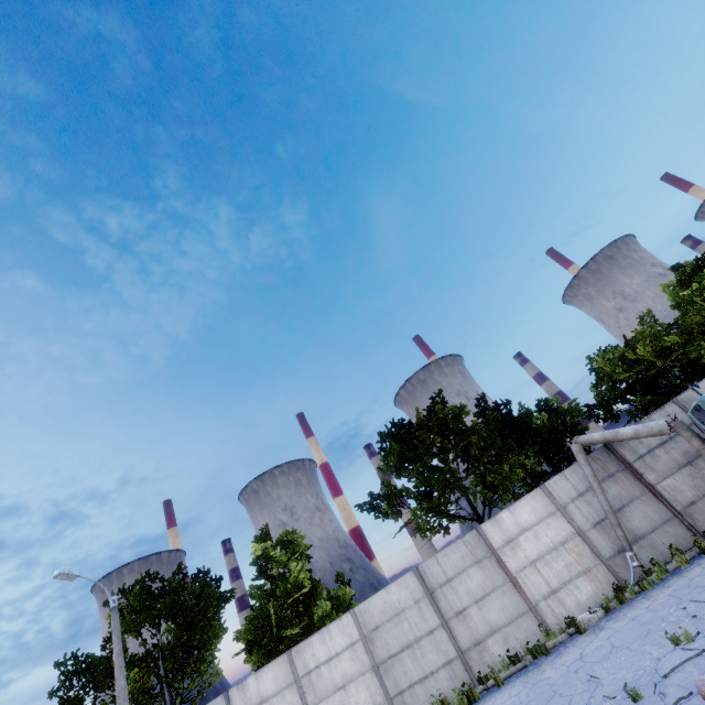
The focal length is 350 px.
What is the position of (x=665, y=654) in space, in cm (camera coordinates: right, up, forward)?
(634, -612, 714)

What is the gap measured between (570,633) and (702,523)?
5737mm

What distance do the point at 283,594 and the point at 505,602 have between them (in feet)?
30.5

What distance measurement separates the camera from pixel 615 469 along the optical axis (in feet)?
42.5

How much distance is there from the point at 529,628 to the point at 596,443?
22.3 feet

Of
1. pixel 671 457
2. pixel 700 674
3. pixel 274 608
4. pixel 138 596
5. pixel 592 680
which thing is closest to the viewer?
pixel 700 674

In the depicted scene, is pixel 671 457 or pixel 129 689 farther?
pixel 129 689

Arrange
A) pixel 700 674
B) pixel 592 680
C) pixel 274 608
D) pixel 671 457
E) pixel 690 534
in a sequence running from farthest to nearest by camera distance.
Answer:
1. pixel 274 608
2. pixel 671 457
3. pixel 690 534
4. pixel 592 680
5. pixel 700 674

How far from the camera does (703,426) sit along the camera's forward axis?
1080cm

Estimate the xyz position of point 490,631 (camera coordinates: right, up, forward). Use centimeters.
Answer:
(473, -955, 1205)

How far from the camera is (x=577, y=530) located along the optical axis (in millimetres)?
12523

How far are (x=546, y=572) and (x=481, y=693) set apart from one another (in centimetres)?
423

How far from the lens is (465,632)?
12258mm

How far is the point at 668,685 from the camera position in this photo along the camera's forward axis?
20.4ft

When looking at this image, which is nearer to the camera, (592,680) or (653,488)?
(592,680)

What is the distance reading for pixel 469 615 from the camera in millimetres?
12445

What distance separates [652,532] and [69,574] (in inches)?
859

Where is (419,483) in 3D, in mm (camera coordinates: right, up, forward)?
(3120, -6110, 16500)

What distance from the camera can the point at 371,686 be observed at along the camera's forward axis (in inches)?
486

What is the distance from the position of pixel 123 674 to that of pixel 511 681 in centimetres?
1441

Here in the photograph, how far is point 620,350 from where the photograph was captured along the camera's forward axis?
15.6m

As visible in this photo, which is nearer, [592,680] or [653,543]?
[592,680]

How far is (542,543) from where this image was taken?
41.7 ft
